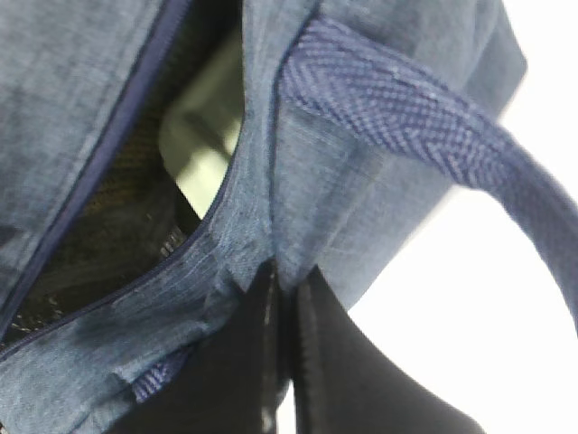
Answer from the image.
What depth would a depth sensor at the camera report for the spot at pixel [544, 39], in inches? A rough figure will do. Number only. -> 10
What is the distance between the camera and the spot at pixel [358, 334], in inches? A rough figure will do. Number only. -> 3
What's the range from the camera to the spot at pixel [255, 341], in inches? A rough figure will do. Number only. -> 3
